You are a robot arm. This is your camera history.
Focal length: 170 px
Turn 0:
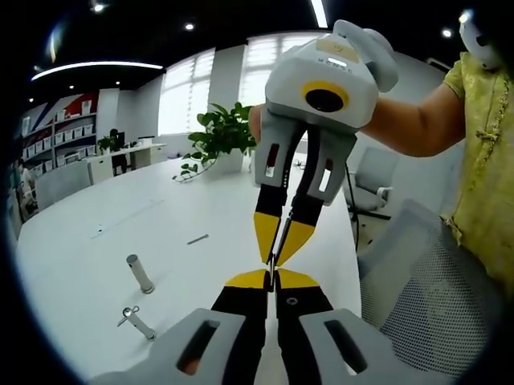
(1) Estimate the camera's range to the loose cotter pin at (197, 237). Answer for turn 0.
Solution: 32.8 cm
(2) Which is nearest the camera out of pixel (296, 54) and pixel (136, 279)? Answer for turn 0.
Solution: Pixel (296, 54)
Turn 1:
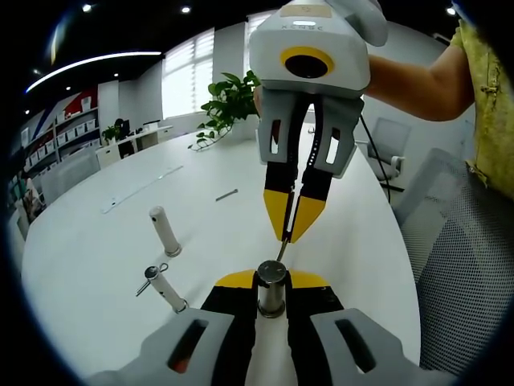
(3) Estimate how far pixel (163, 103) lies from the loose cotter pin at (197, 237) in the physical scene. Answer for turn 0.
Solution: 414.9 cm
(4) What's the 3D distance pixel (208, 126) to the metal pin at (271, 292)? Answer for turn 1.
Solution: 72.9 cm
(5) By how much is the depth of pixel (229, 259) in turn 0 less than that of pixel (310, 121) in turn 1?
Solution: 177.9 cm
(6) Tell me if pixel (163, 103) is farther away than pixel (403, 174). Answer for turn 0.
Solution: Yes
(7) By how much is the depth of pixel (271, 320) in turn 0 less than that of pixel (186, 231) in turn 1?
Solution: 5.1 cm
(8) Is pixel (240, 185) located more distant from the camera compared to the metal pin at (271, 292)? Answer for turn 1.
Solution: Yes
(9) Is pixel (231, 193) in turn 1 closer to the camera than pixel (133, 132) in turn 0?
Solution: Yes
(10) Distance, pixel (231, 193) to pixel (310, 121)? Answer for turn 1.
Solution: 209.5 cm
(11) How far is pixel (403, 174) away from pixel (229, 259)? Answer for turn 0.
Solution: 239.8 cm
